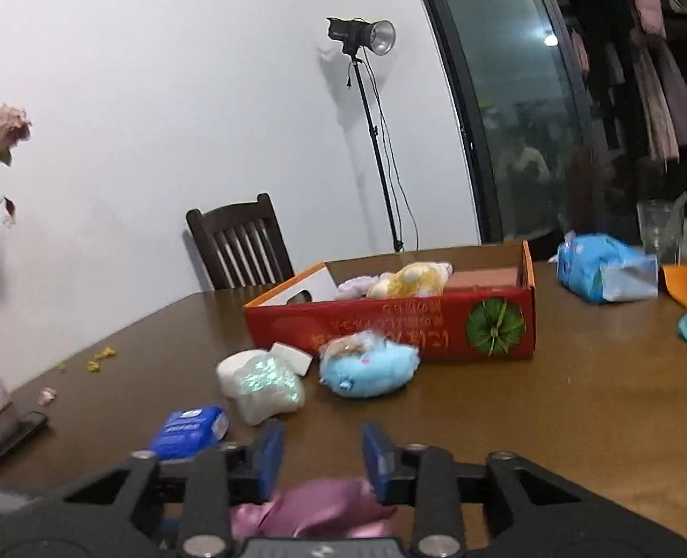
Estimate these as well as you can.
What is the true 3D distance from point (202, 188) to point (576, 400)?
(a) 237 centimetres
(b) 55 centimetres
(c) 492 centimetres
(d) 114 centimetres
(d) 114 centimetres
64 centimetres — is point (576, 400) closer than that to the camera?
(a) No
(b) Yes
(b) Yes
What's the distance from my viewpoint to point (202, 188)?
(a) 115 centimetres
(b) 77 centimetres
(a) 115 centimetres
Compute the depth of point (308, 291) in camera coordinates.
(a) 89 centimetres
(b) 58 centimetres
(b) 58 centimetres
